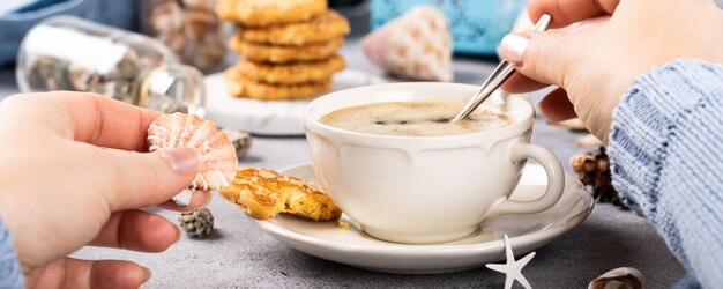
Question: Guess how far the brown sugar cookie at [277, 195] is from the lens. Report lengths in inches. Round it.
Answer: 25 in.

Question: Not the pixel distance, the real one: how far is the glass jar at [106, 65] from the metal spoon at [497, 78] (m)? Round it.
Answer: 0.36 m.

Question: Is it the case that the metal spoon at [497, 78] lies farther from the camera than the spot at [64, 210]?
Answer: Yes.

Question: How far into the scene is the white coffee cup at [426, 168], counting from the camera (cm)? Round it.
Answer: 59 cm.

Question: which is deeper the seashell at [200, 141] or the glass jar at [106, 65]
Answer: The glass jar.

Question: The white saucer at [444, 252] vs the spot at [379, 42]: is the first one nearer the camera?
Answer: Yes.

